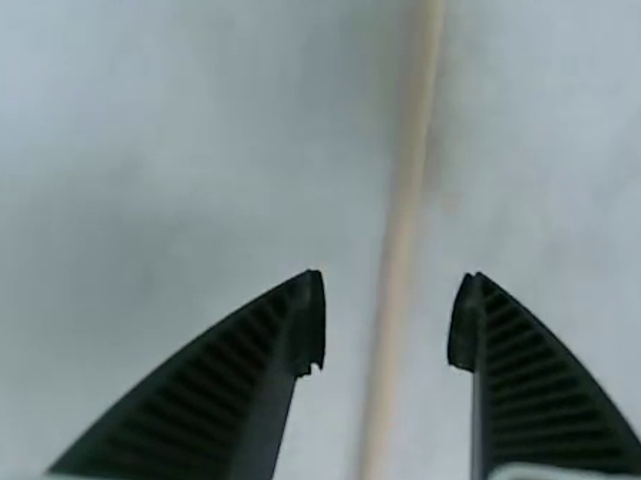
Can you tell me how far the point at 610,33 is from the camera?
16.0 cm

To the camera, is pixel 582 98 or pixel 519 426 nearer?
pixel 519 426

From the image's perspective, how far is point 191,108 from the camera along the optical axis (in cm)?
16.5

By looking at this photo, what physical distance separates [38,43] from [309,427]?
120 mm

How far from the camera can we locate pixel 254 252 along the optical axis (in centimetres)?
16.9

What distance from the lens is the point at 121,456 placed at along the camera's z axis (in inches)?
3.51

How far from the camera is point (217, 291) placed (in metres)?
0.17

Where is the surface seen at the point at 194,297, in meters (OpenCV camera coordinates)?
(-0.033, 0.015, 0.171)

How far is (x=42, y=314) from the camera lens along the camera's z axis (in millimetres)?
173

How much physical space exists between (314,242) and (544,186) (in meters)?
0.06

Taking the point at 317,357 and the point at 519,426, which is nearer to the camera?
the point at 519,426

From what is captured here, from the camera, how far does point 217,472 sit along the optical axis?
0.09m

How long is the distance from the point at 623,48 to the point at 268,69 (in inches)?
3.59

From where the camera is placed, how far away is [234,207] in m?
0.17

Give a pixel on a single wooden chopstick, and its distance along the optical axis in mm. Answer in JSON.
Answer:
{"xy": [420, 86], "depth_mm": 162}

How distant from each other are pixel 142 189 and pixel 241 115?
1.25 inches

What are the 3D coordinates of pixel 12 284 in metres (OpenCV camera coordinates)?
(-0.079, 0.011, 0.173)

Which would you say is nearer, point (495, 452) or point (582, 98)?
point (495, 452)
